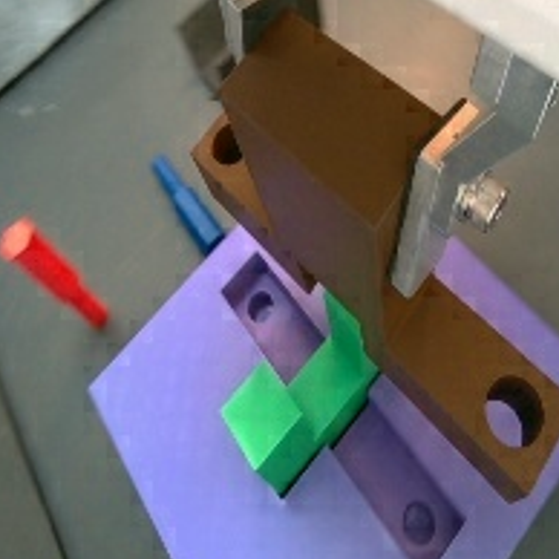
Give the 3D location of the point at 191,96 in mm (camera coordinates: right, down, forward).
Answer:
(-90, -141, 468)

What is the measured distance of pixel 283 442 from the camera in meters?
0.22

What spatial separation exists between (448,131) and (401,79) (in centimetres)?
33.2

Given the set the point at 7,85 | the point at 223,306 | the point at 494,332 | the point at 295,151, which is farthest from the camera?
the point at 7,85

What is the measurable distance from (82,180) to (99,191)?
0.03 metres

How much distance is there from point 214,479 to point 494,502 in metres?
0.16

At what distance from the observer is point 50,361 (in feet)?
1.28

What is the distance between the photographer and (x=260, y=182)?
18.0cm

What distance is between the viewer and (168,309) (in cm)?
31.9

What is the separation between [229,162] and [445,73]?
0.837 ft

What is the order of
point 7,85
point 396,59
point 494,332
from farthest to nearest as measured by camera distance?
point 7,85
point 396,59
point 494,332

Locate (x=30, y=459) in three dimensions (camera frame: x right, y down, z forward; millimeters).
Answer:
(-195, 106, 362)

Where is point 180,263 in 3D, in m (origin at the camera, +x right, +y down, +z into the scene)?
(-0.086, -0.010, 0.398)

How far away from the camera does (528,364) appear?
0.17 metres

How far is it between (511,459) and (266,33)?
0.15m

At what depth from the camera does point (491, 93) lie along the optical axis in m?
0.10

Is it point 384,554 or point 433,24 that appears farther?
point 433,24

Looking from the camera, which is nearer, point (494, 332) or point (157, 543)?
point (494, 332)

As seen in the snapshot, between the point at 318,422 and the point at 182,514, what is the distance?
9.0 cm

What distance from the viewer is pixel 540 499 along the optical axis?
23.1 centimetres

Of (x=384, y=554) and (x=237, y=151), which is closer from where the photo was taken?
(x=384, y=554)

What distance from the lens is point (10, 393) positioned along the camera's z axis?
15.25 inches

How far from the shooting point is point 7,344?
406 mm
